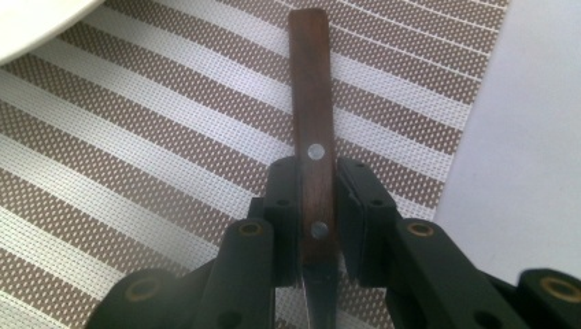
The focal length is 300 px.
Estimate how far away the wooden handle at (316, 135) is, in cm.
9.5
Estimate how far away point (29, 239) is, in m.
0.105
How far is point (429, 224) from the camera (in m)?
0.066
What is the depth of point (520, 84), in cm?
11.7
